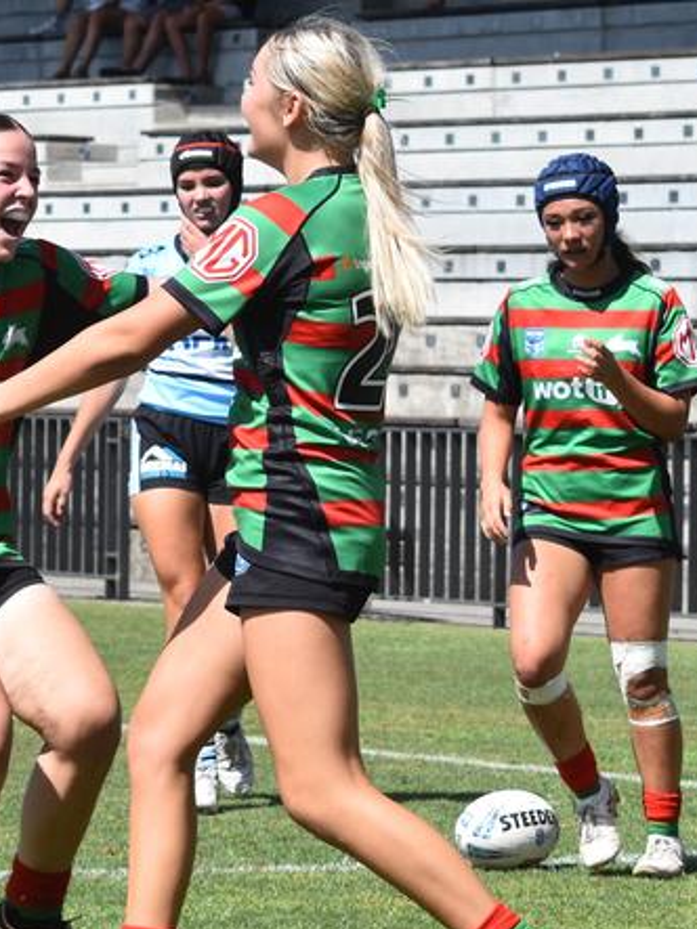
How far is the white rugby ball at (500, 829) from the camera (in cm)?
808.6
